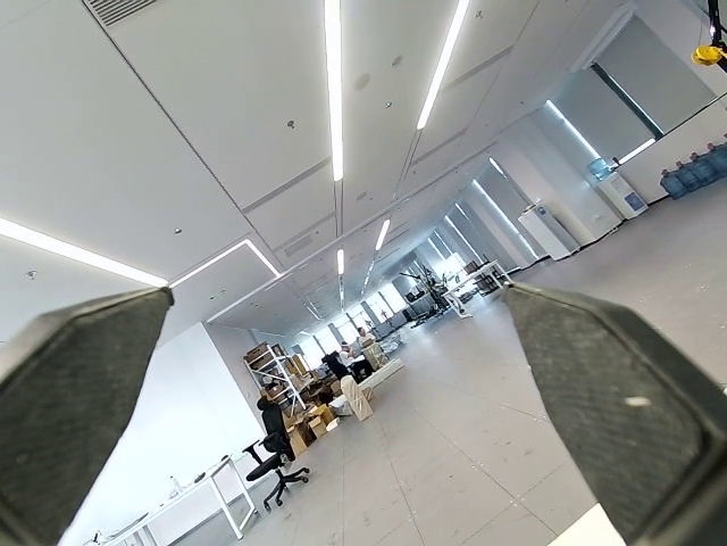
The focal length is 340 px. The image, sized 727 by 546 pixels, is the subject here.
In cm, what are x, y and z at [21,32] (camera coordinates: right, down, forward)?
(-126.9, -94.7, 121.3)

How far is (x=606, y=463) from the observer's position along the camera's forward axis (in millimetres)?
62

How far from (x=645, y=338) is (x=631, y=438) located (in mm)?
17

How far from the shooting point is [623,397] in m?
0.06

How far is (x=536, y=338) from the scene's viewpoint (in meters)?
0.08

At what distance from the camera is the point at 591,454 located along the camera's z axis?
0.216 ft

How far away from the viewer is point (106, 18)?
1352mm

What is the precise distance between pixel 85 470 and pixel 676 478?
0.10 metres

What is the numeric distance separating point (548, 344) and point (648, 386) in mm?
23

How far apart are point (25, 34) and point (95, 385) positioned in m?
1.94

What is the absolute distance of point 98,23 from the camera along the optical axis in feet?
4.41

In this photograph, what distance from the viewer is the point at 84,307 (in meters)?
0.07

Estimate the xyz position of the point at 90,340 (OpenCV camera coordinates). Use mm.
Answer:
(-51, 10, 64)

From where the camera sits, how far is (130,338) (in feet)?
0.25

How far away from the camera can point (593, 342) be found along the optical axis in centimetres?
6.3

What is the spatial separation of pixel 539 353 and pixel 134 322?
0.09m

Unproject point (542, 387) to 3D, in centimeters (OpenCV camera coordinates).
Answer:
(4.2, 2.3, 8.0)

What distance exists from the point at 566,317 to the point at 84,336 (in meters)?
0.09
